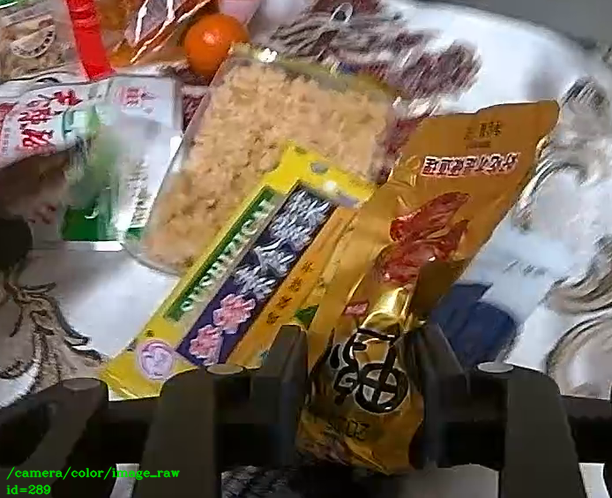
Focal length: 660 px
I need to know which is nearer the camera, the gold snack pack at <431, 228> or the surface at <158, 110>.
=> The gold snack pack at <431, 228>
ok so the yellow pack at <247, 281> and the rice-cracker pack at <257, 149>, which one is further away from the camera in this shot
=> The rice-cracker pack
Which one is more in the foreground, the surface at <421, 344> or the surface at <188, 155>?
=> The surface at <421, 344>
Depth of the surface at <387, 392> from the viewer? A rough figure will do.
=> 13 cm
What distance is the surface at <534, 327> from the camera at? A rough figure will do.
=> 21 cm
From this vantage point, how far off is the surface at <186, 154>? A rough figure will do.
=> 25 cm
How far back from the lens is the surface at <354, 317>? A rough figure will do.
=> 14 cm
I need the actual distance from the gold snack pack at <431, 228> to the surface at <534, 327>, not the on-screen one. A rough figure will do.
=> 9 cm
